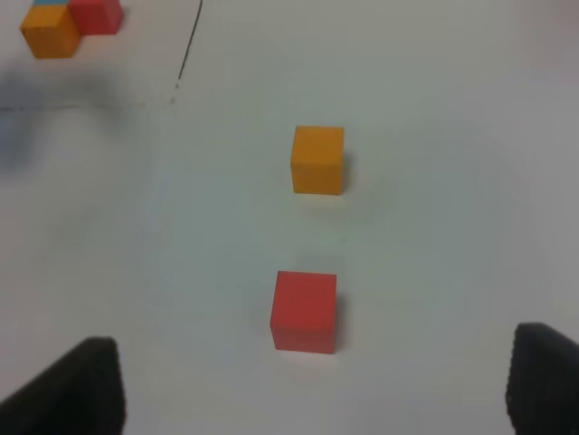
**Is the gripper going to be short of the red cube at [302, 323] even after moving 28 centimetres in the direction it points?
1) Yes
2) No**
2

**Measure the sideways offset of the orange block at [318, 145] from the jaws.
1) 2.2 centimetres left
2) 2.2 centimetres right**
2

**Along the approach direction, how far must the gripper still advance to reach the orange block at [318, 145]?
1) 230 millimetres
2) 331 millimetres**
2

